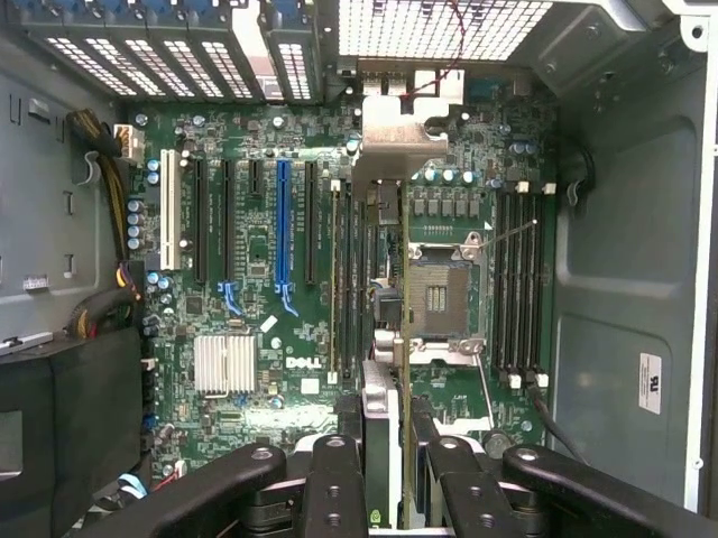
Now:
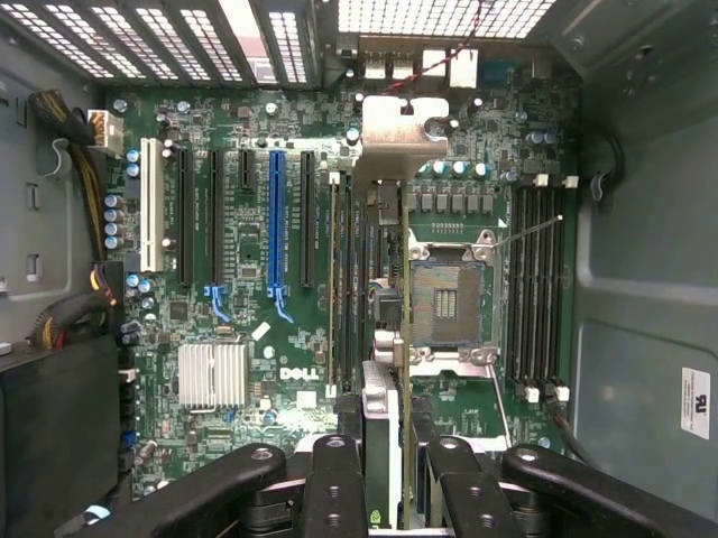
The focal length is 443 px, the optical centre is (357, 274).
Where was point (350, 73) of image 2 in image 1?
[349, 90]
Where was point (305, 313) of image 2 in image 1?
[309, 307]
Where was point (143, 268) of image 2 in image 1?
[162, 267]
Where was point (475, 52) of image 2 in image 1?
[462, 72]
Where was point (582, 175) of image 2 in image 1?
[560, 182]
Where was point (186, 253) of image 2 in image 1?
[202, 253]
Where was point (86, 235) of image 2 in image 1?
[111, 237]
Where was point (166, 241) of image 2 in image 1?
[183, 242]
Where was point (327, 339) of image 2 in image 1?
[328, 331]
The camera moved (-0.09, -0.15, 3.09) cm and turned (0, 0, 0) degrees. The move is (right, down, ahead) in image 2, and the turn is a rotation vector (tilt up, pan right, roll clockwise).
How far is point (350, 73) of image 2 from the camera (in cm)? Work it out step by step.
Same point in image 1: (349, 90)
Lens distortion: small
With the camera's turn undone = (349, 90) rotated by (0, 0, 0) degrees = (349, 90)
Disparity in y = 90 - 73 = 17 px
Pixels from centre = 90 - 274 = -184 px
Depth = (focal length * move down - pixels from centre * move ahead) / disparity = (443 * (-0.15) - (-184) * 3.09) / 17 = (-66.45 - (-568.56)) / 17 = 502.11 / 17 = 29.5 cm
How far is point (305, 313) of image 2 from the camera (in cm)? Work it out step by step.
Same point in image 1: (309, 307)
Lens distortion: small
With the camera's turn undone = (309, 307) rotated by (0, 0, 0) degrees = (309, 307)
Disparity in y = 307 - 313 = -6 px, too small to triangulate
Depth by eye ≈ 30.2 cm
